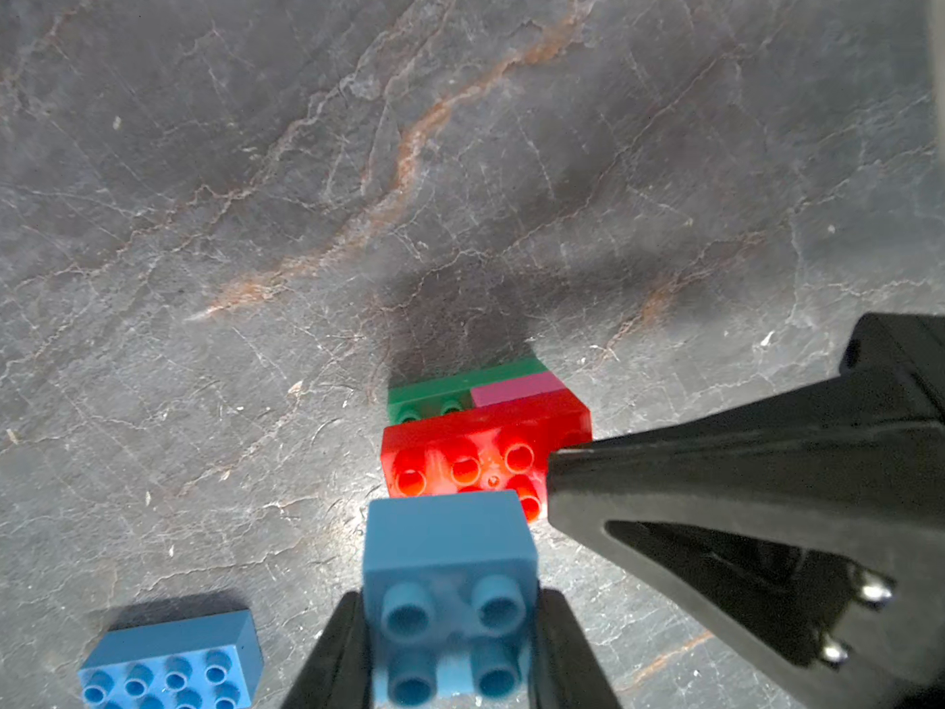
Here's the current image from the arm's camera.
### Would you mind estimating how wide the short blue brick located at (448, 562) is (inches)?
Approximately 1.3 in

### What's the 3D distance the short blue brick located at (448, 562) to the red brick located at (464, 451) (inches)?
Approximately 2.2 in

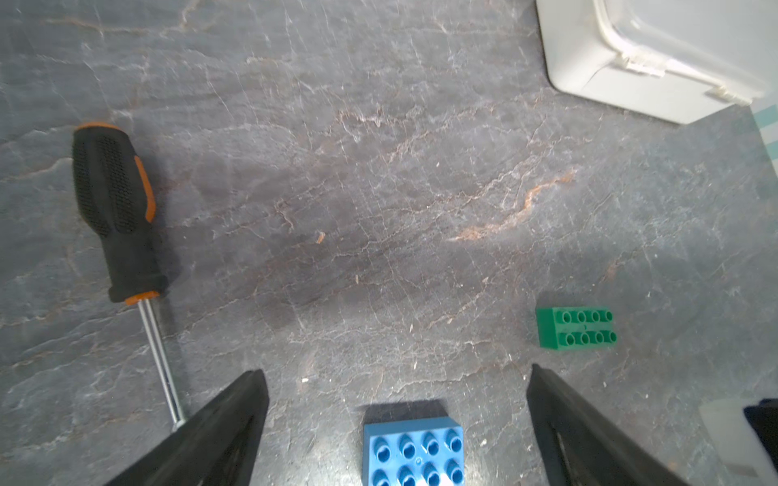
### What's the 3D distance the long blue brick located at (415, 453) to the black-and-orange screwdriver located at (116, 210) (inches)?
Approximately 8.3 in

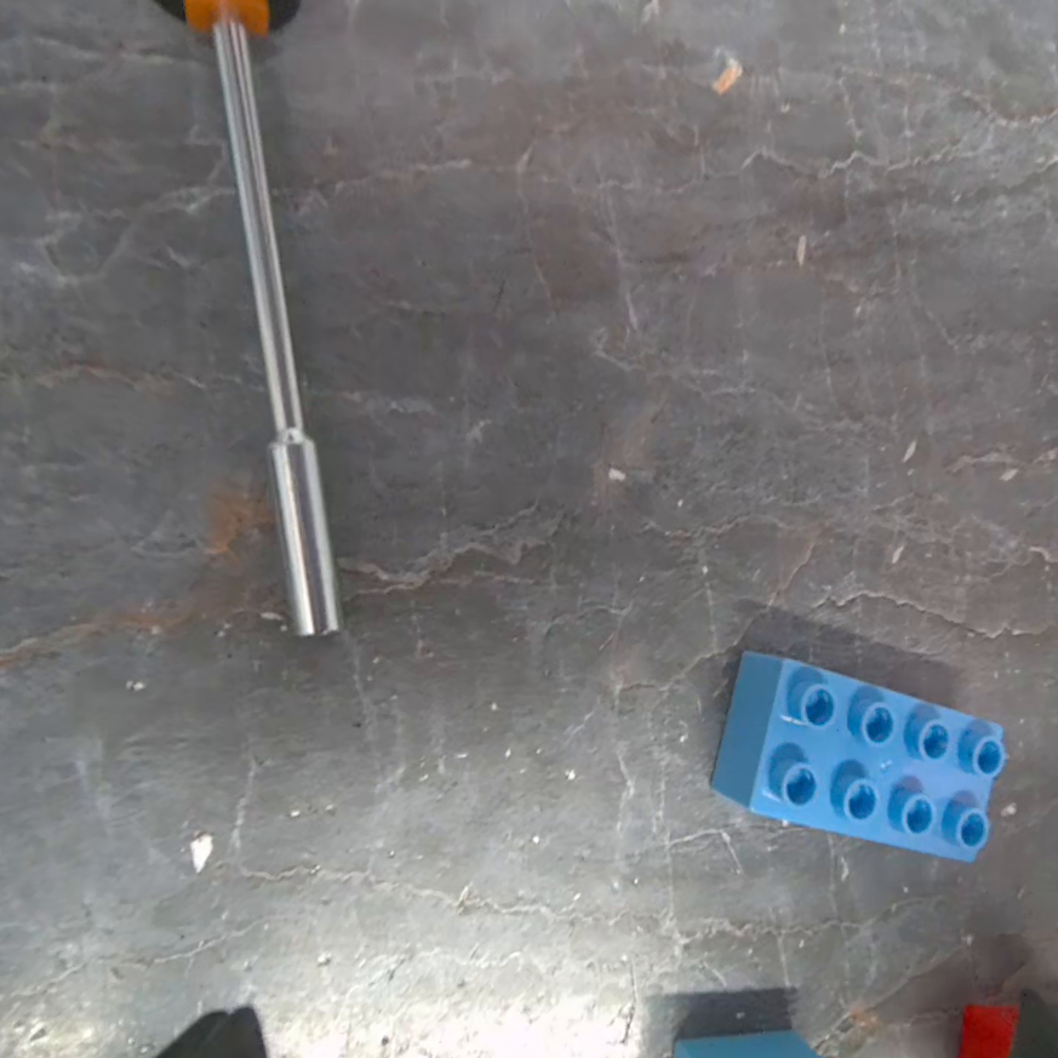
### What's the 3D distance the long blue brick located at (858, 760) to the screwdriver located at (266, 279) (inches)?
Approximately 5.8 in

